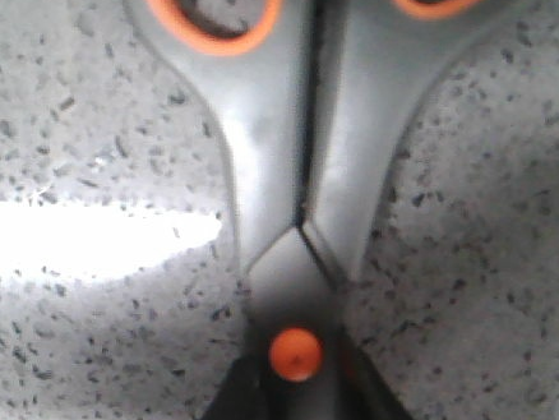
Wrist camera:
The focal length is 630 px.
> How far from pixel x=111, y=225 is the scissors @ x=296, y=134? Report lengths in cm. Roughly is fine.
4 cm
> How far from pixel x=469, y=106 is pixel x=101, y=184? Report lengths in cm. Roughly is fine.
7 cm
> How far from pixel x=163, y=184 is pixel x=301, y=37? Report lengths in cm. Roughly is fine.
4 cm
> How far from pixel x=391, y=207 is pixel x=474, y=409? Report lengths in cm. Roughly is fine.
5 cm
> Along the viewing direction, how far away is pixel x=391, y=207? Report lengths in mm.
118 mm
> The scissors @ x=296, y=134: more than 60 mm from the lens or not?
Yes
